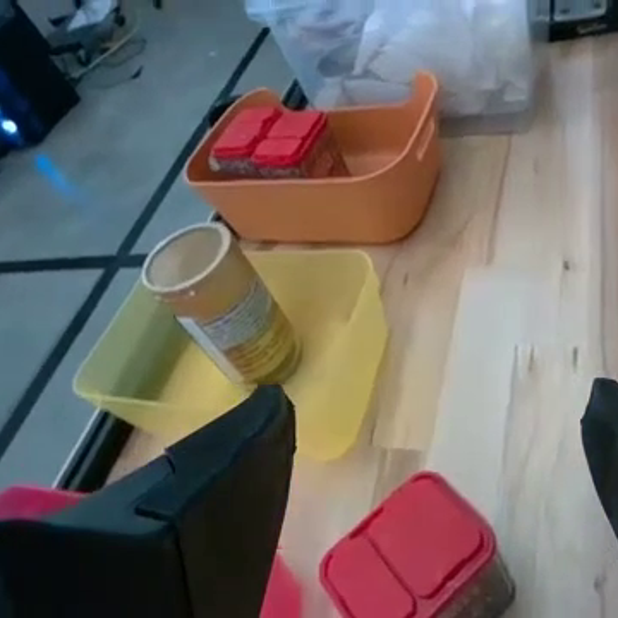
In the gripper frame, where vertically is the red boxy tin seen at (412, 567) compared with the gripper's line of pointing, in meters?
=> Viewed through the wrist-mounted camera, the red boxy tin seen at (412, 567) is displaced vertically from the gripper's boresight by 0.114 m down.
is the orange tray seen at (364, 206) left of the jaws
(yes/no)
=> yes
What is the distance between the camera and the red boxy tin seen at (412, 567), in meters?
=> The scene depth at the red boxy tin seen at (412, 567) is 0.220 m.
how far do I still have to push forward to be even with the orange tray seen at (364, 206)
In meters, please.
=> The approach depth from the fingertips to the orange tray seen at (364, 206) is about 0.333 m.
